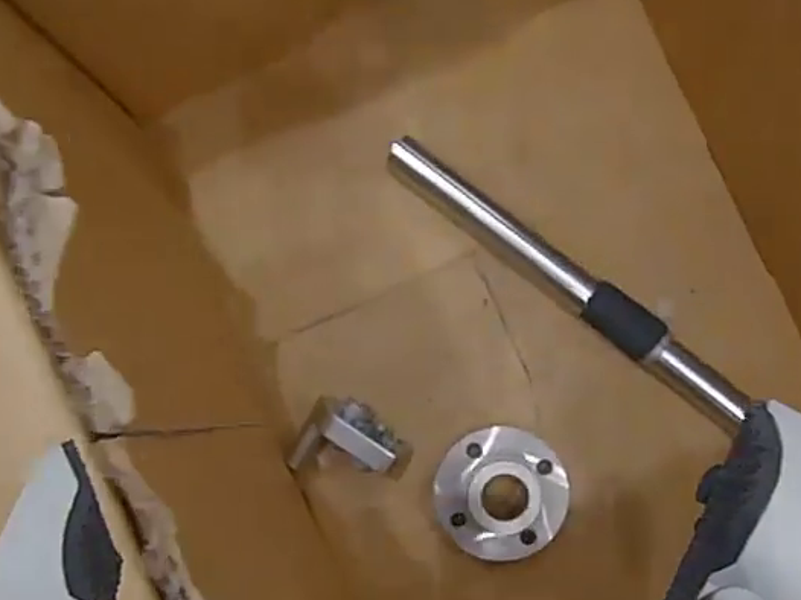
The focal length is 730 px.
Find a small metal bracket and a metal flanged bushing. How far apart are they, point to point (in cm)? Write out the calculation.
Small metal bracket: pixel (346, 425), depth ~ 29.5 cm
Metal flanged bushing: pixel (501, 486), depth ~ 29.7 cm
Difference across the image ~ 6.7 cm
Depth difference = 29.7 - 29.5 = 0.2 cm
Straight-line distance = sqrt(difference across the image**2 + depth difference**2) = sqrt(6.7**2 + 0.2**2) = 6.7 cm
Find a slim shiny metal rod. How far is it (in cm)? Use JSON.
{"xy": [414, 163], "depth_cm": 30.5}
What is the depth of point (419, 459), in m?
0.317
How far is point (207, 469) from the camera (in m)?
0.212
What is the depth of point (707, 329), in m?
0.310
